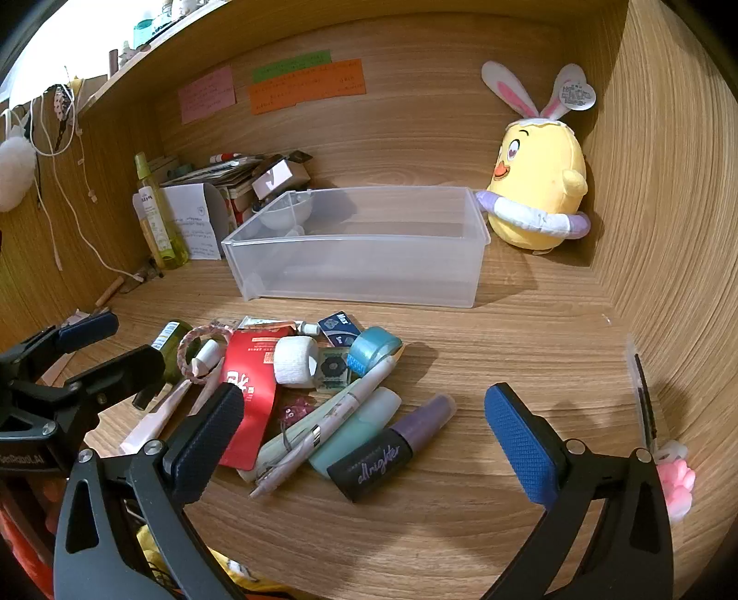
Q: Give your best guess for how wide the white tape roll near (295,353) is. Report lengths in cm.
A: 3.2 cm
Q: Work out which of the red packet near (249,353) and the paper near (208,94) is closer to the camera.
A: The red packet
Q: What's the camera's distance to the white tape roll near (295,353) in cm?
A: 19.3 cm
